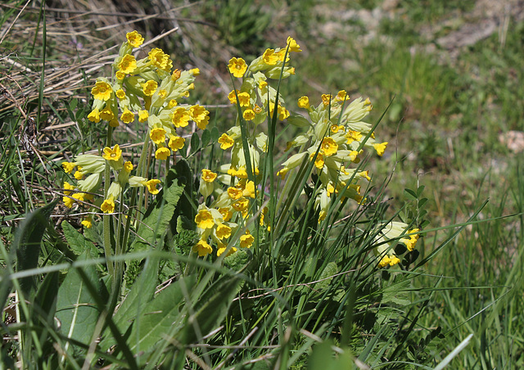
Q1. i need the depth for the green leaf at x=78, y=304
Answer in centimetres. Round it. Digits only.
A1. 45

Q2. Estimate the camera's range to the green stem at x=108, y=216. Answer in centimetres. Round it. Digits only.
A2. 50

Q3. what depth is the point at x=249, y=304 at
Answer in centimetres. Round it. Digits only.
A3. 49

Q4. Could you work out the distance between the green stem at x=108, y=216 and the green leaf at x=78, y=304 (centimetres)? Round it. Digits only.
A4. 7

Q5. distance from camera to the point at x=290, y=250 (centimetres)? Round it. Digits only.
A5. 53

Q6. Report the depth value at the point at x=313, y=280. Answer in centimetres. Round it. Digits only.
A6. 50

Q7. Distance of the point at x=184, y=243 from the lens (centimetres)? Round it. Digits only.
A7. 50

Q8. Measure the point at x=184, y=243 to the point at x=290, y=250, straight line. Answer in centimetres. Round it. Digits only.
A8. 8

